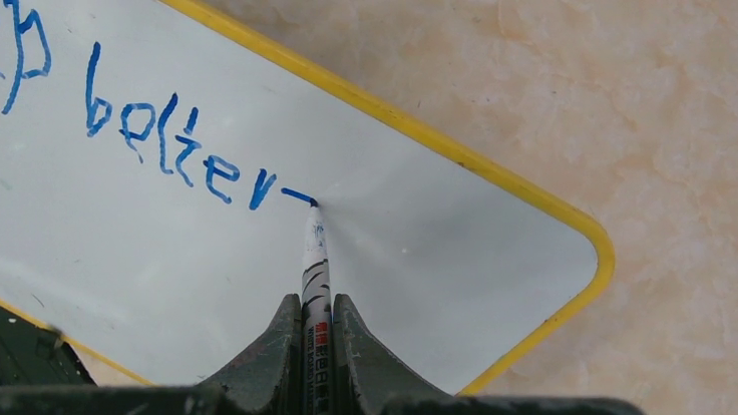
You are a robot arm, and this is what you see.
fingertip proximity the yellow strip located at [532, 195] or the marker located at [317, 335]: The marker
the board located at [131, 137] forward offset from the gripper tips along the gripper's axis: 8.7 centimeters
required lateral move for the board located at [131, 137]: Left
